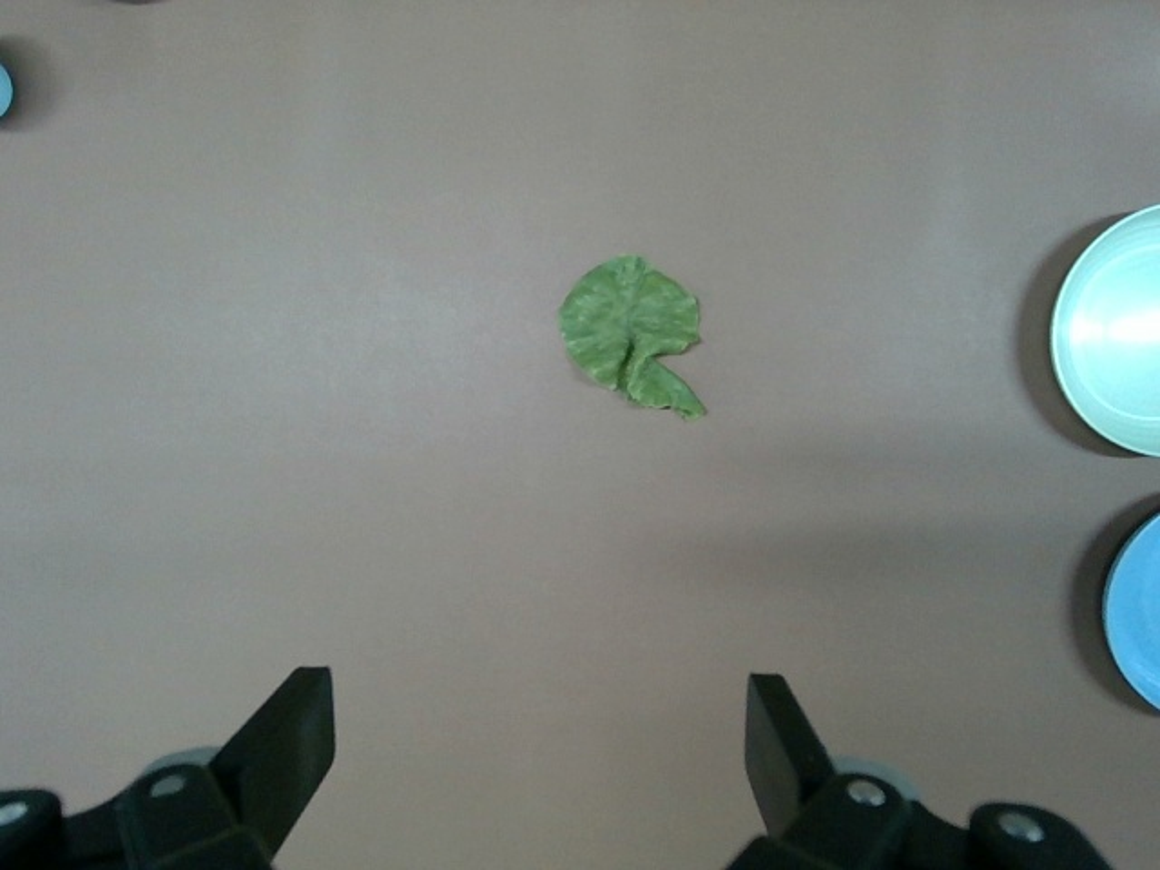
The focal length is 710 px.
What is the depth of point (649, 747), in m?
0.610
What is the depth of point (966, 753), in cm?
60.0
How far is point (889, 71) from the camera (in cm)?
56.1
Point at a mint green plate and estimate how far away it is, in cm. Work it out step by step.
Pixel: (1106, 325)
Endpoints: (1105, 231), (1105, 437)
Size in pixels = 437 − 231 = 206 px
Real size ≈ 16.3 cm
Distance from the camera = focal length × real size ÷ size in pixels = 710 × 16.3 ÷ 206 = 56.2 cm
